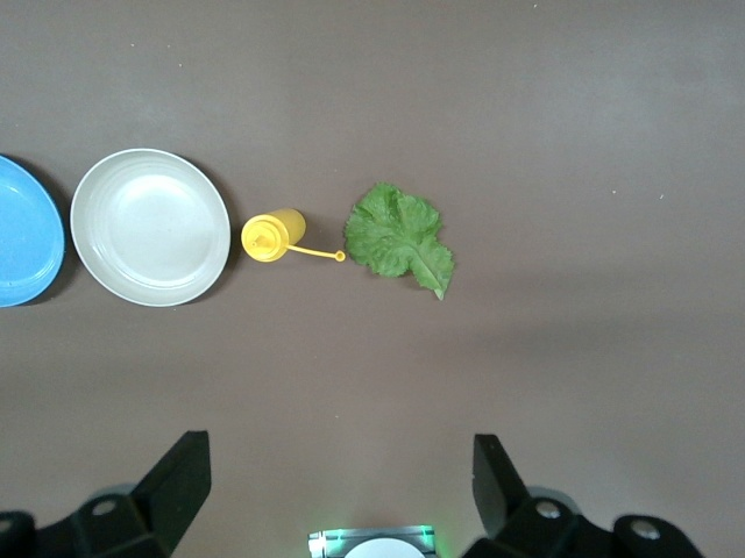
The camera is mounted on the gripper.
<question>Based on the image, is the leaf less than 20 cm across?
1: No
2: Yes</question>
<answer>2</answer>
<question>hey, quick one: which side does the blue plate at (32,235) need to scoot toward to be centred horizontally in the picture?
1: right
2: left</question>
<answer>1</answer>
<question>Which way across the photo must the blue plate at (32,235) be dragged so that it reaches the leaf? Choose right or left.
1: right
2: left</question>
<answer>1</answer>
